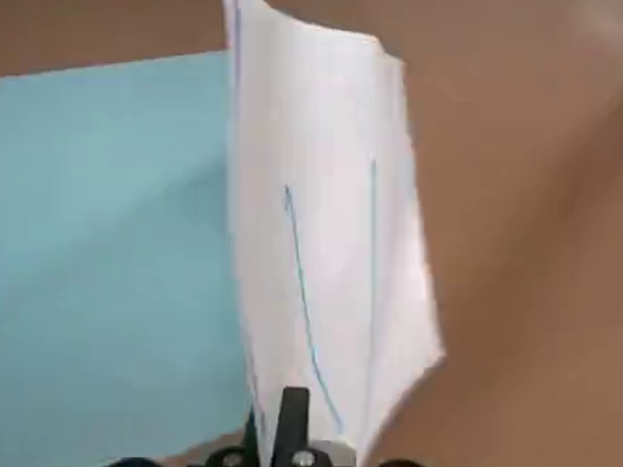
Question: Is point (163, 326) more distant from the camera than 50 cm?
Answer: no

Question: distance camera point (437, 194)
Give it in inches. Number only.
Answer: 15.1

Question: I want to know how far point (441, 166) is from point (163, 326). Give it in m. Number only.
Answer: 0.215

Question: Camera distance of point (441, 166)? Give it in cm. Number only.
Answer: 38.3

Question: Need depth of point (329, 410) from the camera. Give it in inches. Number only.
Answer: 6.9

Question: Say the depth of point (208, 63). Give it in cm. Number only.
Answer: 30.9

